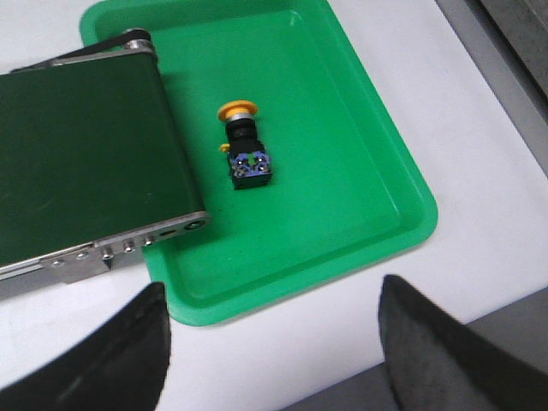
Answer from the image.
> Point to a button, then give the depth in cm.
244,145, 37.6 cm
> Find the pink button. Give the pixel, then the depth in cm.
No pink button in view, so I can't say.
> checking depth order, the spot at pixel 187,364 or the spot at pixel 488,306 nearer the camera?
the spot at pixel 187,364
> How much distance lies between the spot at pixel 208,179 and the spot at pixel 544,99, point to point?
37.7 cm
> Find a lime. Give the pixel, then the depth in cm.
I can't spot any lime.
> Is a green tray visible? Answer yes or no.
yes
